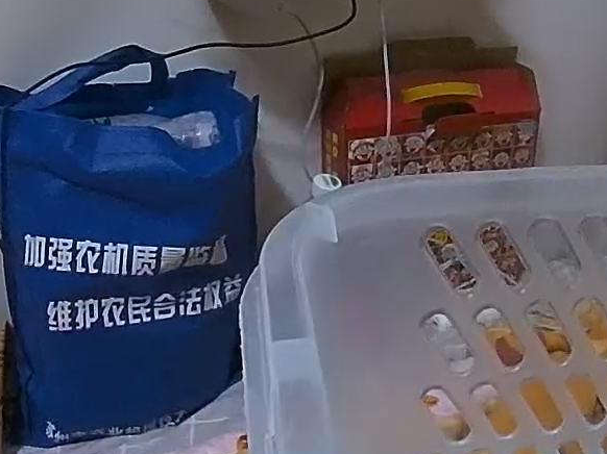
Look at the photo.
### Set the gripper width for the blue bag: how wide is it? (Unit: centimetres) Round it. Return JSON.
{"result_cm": 24}

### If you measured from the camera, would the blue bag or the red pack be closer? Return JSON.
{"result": "blue bag"}

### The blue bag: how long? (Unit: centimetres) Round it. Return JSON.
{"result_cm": 38}

